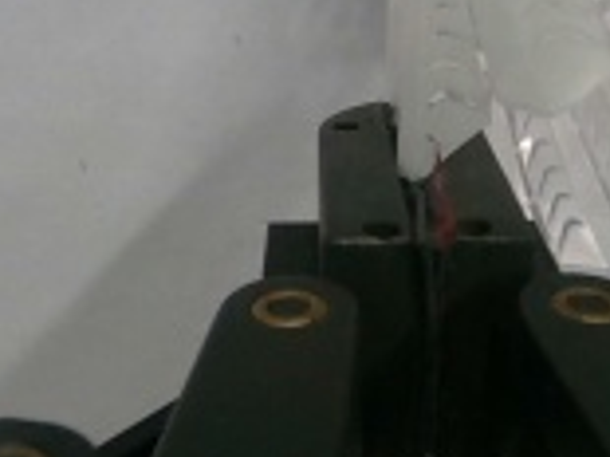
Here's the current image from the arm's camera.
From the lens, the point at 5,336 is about 12.2 centimeters away.
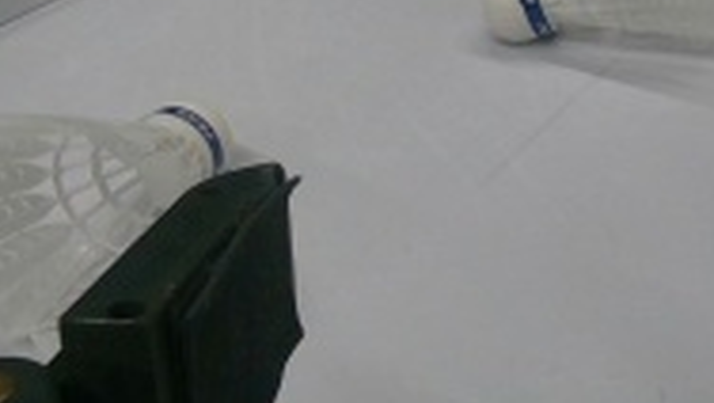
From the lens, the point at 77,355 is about 7.1 centimeters away.
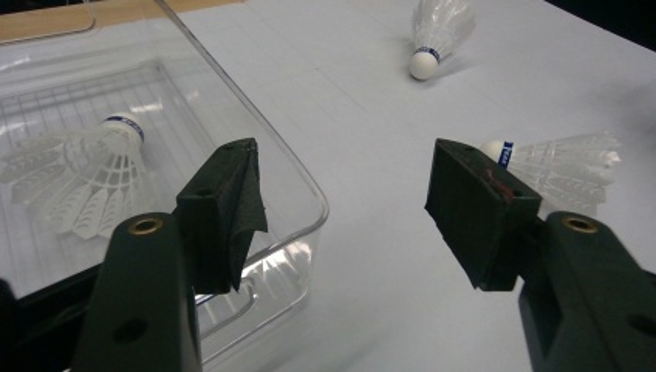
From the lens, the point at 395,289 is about 18.9 centimeters away.
